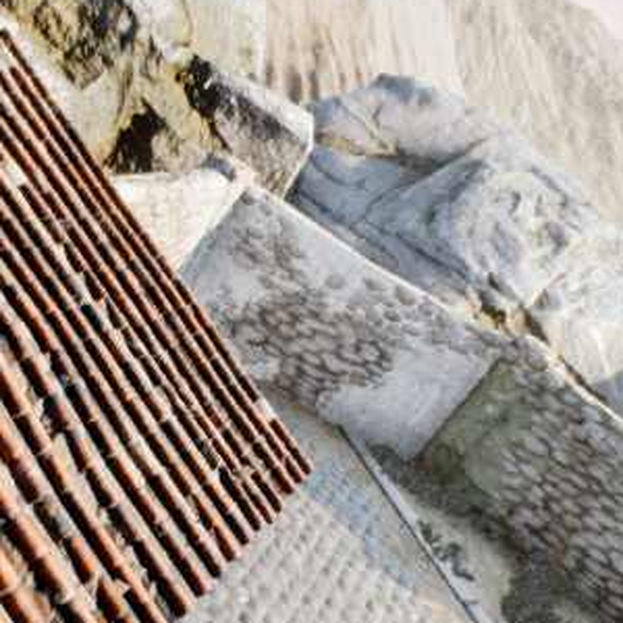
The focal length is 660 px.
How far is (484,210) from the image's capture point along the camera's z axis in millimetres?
14289

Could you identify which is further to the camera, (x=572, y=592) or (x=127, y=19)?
(x=572, y=592)

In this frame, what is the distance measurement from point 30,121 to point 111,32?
697 centimetres

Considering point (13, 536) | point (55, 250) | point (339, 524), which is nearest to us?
point (13, 536)

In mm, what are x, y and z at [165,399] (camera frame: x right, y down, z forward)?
(-940, 573, 4103)

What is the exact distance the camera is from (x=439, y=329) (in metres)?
11.8

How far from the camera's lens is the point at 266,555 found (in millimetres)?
8533

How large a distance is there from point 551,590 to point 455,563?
224 centimetres

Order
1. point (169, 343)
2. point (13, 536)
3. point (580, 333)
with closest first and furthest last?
point (13, 536), point (169, 343), point (580, 333)

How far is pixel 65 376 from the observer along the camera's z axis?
3.49 meters

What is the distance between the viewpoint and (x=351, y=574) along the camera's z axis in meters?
9.18

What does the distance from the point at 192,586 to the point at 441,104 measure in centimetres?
1626

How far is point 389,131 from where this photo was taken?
1650 centimetres

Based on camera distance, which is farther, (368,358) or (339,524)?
(368,358)

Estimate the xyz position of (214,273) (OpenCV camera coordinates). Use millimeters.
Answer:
(-1785, -642, 11946)

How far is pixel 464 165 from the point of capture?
16.2 metres

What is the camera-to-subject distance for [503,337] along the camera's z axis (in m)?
11.9

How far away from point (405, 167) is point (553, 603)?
9626 millimetres

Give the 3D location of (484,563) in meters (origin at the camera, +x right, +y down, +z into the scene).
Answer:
(2.89, 4.33, 11.36)

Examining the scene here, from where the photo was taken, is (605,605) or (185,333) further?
(605,605)

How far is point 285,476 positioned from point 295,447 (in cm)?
37

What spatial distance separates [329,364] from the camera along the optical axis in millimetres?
12263

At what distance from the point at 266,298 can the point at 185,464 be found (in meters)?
8.17
